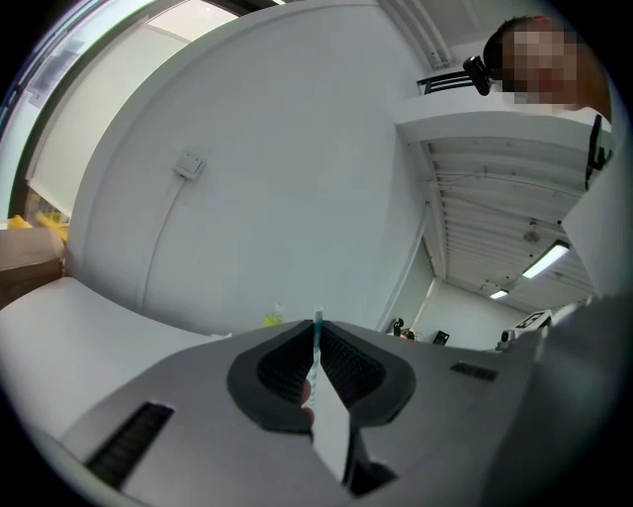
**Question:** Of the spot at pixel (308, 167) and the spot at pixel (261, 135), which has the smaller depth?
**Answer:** The spot at pixel (261, 135)

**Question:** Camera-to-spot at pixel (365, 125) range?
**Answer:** About 71.9 centimetres

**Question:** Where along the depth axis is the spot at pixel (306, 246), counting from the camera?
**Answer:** About 69.6 centimetres

